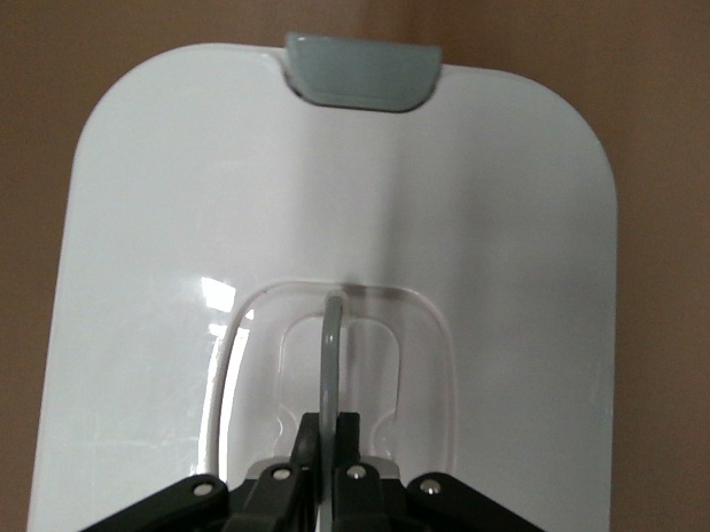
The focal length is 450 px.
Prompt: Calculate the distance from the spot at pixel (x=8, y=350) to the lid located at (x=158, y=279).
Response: Around 18.7 cm, point to point.

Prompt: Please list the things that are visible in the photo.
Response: White lid-like object, grey clip, black gripper, brown surface

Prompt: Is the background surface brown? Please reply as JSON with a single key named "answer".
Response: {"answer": "yes"}

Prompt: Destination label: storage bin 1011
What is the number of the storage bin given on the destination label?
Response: 1011

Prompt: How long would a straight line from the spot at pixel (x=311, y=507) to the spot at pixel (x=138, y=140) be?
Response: Close to 18.8 cm.

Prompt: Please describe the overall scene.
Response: A glossy white object with rounded corners, resembling a container lid, lies against a plain brown surface. A grey clip is attached at its top edge, and a recessed shape is moulded into its lower middle. The black parts of a gripper reach in from the bottom of the view.

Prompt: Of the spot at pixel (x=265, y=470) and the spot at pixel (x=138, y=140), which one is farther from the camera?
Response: I think the spot at pixel (x=138, y=140).

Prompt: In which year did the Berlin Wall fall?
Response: The Berlin Wall fell in 1989.

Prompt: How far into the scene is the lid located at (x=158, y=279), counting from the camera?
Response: It's about 21.5 cm away.

